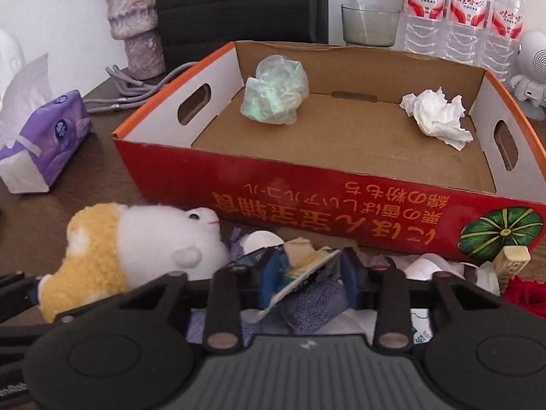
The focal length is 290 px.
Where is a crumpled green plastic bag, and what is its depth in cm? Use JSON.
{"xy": [275, 92], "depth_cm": 27.9}
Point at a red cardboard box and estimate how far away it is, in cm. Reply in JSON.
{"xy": [340, 190], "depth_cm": 16.2}
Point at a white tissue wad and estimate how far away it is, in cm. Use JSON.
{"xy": [436, 117], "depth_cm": 27.9}
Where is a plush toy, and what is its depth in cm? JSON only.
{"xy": [132, 248], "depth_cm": 14.1}
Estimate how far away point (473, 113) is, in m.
0.31
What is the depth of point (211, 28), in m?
0.36
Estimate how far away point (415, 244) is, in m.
0.18
